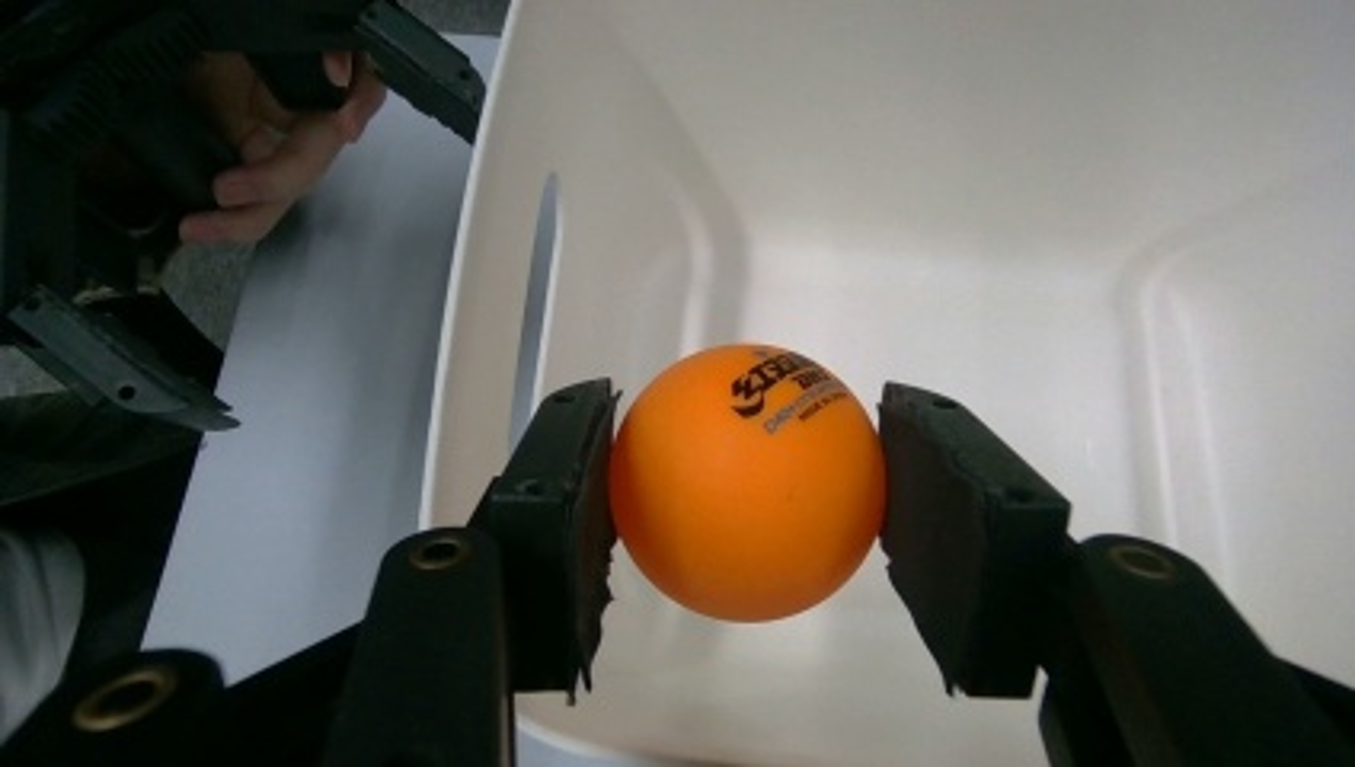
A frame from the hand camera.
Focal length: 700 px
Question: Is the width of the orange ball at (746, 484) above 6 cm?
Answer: No

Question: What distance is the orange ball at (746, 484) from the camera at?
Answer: ~7.3 cm

